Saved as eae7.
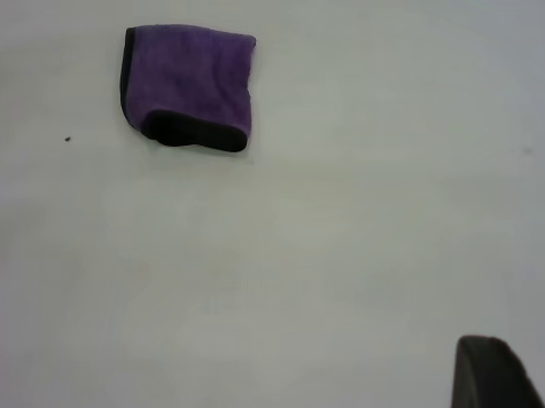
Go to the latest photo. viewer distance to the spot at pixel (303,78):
596 mm
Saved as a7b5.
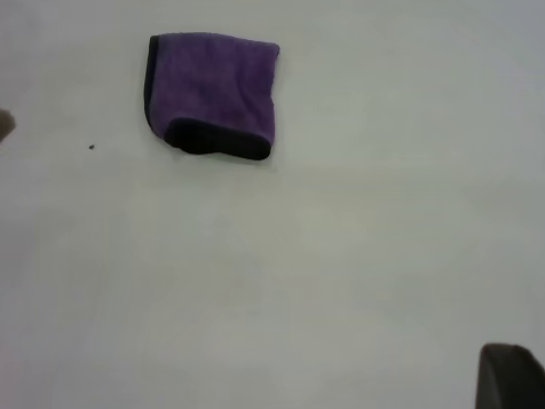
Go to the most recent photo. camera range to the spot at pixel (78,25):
638 mm
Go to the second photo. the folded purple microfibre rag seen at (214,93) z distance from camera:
588 mm
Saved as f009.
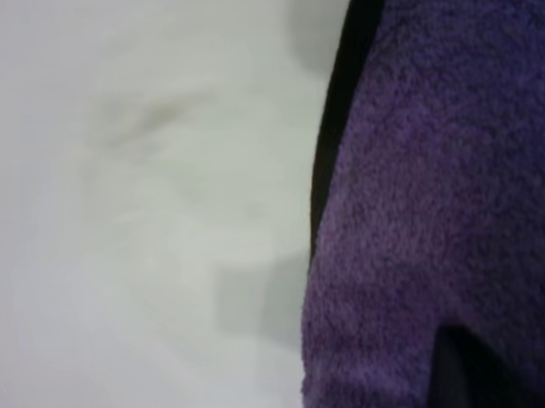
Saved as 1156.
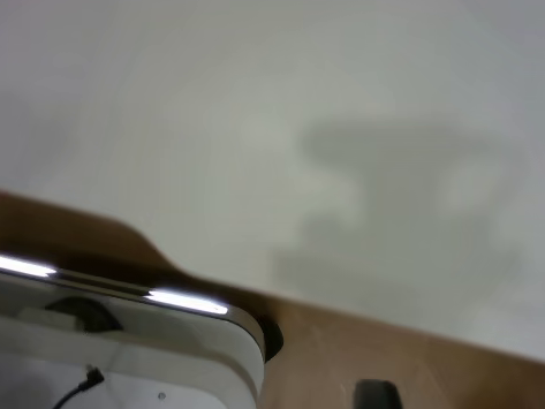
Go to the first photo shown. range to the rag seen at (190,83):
586 mm
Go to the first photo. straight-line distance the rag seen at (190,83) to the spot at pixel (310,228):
166 mm
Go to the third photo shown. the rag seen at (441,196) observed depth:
121 mm
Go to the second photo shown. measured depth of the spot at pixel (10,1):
656 mm
